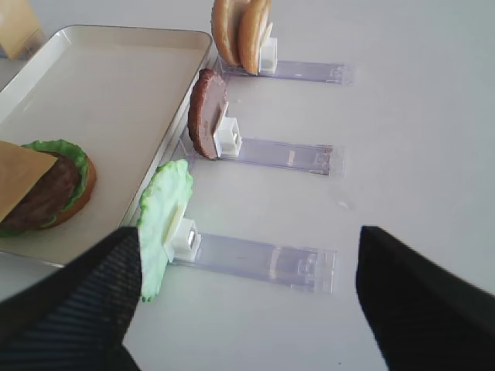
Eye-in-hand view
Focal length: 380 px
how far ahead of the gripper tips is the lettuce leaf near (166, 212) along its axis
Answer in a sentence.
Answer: Ignoring sideways offset, the lettuce leaf near (166, 212) is ahead of the fingertips along the approach axis by 167 mm.
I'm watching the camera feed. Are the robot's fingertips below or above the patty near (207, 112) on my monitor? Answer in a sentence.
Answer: In the picture, the robot's fingertips are below the patty near (207, 112).
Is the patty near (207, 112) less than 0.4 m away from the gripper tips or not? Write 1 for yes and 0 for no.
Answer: 1
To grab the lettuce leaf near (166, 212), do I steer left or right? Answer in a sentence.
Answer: To bring the tool in line with the lettuce leaf near (166, 212), nudge it left.
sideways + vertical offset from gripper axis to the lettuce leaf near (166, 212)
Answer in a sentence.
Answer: Aligning the claw with the lettuce leaf near (166, 212) in the tool frame takes 66 mm left and 74 mm down.
